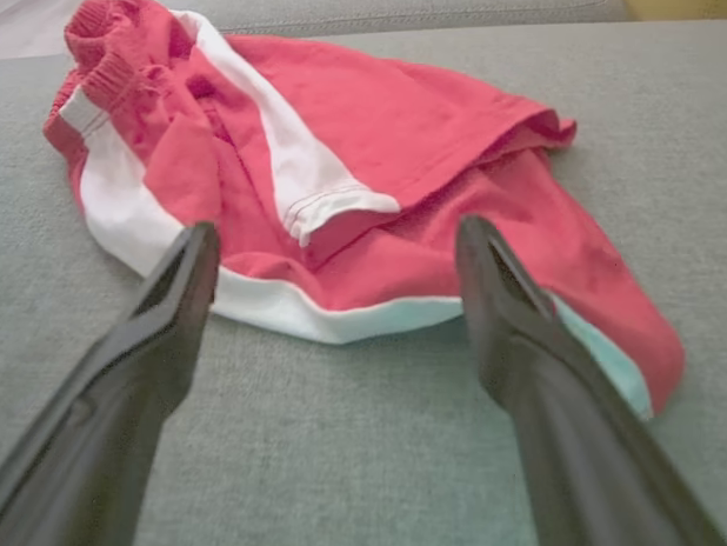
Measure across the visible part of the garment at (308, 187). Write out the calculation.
True size ~ 24.9 cm
Endpoints: (46, 124), (623, 263)
Size in the image = sqrt((623 - 46)**2 + (263 - 124)**2) = 594 px
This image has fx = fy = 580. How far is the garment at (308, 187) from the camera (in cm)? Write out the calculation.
Distance = focal length * true size / size in the image = 580 * 24.9 / 594 = 24.3 cm
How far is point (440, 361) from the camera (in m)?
0.19
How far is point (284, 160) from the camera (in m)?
0.24
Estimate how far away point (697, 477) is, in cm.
15.6
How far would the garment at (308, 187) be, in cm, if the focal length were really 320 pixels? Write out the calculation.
Distance = focal length * true size / size in the image = 320 * 24.9 / 594 = 13.4 cm
